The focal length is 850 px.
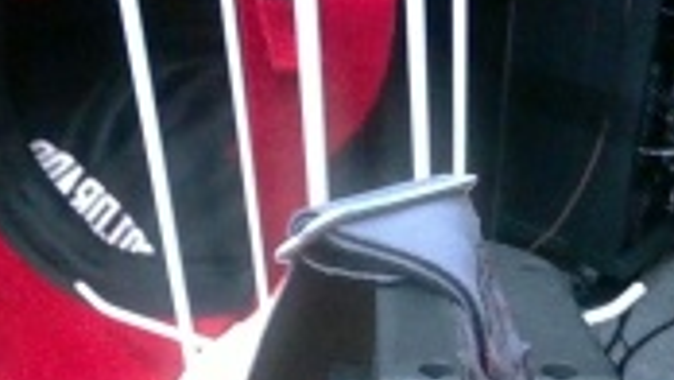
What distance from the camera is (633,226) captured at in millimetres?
1744

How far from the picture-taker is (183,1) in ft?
1.26

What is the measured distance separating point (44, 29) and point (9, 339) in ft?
0.44

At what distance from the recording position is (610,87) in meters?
1.61

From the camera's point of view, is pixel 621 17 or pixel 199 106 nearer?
pixel 199 106

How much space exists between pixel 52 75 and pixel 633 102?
1.40m

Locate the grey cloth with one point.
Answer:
[408,230]

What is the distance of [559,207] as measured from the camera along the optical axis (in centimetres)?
177.3

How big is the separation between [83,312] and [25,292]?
0.03 meters

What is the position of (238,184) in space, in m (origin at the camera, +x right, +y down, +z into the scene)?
(-0.043, -0.002, 0.373)

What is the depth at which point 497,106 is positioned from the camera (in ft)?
5.80

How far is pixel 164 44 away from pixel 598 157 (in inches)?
55.74

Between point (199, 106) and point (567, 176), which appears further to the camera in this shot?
point (567, 176)

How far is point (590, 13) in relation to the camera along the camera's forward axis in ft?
5.22

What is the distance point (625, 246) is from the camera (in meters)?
1.76

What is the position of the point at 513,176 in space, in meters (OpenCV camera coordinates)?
(0.384, -0.027, 1.823)

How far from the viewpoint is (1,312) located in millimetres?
359
